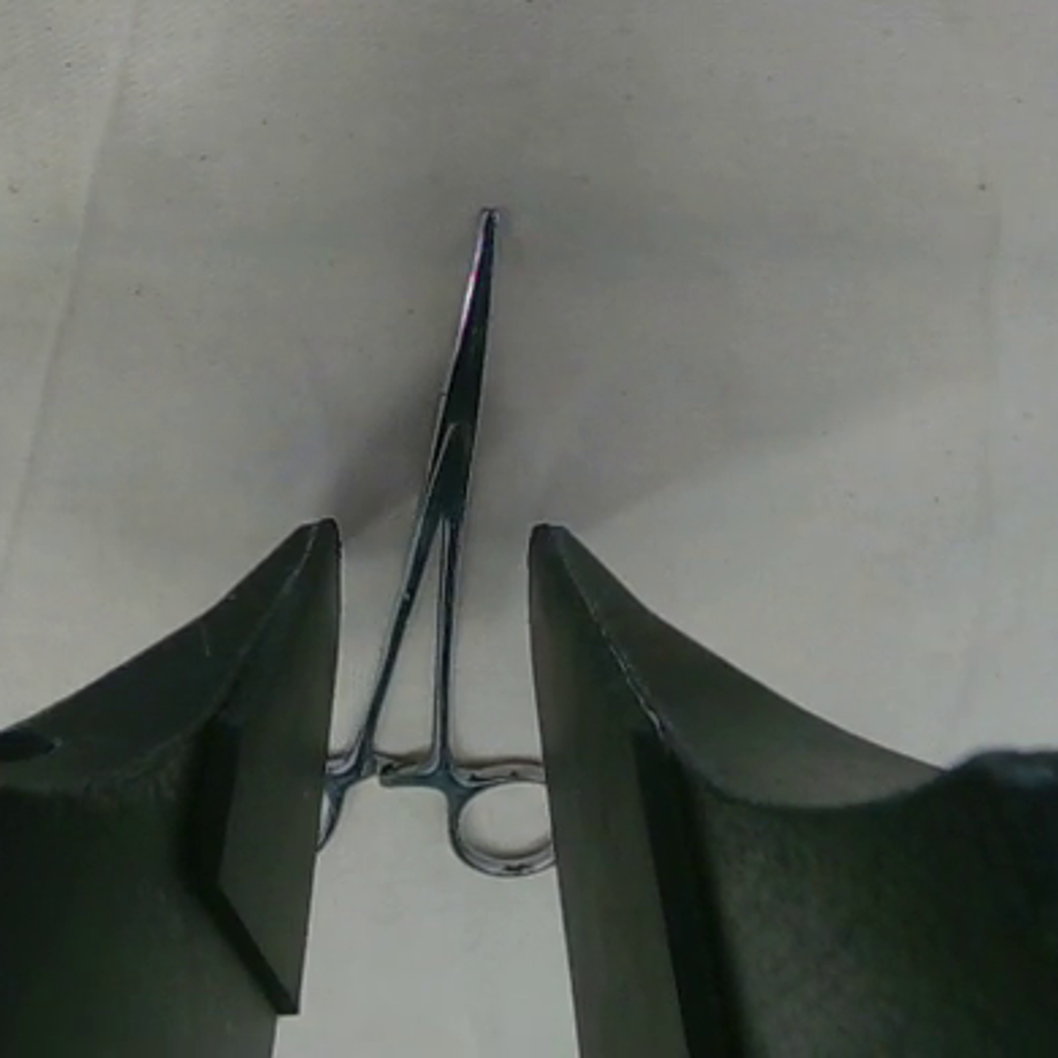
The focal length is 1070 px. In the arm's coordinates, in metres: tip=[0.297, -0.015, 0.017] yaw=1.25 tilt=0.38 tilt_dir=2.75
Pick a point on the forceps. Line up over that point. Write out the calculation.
Forceps: pixel (454, 435)
Spot straight below the gripper: (431, 529)
Error right in the picture ≈ 0.003 m
Error up in the picture ≈ 0.016 m
Picture right, in the arm's axes = (cos(yaw), sin(yaw)) = (cos(1.25), sin(1.25)) = (0.315, 0.949)
Picture up, in the arm's axes = (-sin(yaw), cos(yaw)) = (-0.949, 0.315)
Move = error right × picture right + error up × picture up = 0.003 × (0.315, 0.949) + 0.016 × (-0.949, 0.315) = (-0.014, 0.008) m
New position = tip + move = (0.297, -0.015) + (-0.014, 0.008) = (0.283, -0.007) m
Length of the move = √((-0.014)² + 0.008²) = 0.016 m
Lined up before the move (within 0.02 m)? 0.016 < 0.02, so yes
